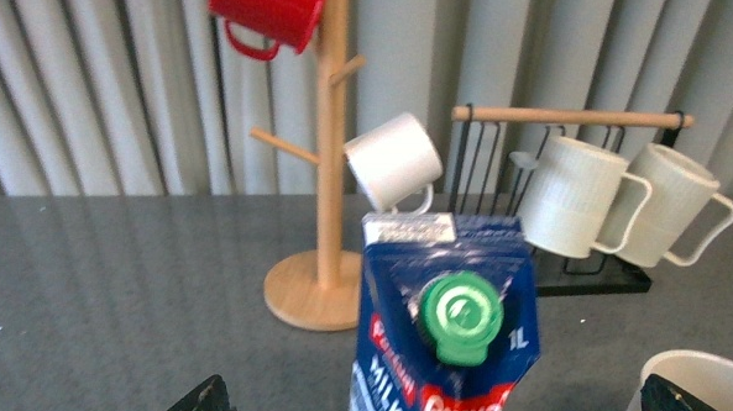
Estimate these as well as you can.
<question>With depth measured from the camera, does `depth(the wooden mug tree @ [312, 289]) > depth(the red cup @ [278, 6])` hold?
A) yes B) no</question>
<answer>A</answer>
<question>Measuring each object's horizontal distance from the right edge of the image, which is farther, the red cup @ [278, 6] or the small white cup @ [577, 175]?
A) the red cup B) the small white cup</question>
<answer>A</answer>
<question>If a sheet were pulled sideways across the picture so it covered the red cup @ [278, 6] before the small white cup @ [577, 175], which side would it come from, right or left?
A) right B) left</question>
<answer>B</answer>
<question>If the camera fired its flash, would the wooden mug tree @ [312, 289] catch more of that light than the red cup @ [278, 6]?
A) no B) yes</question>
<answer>A</answer>
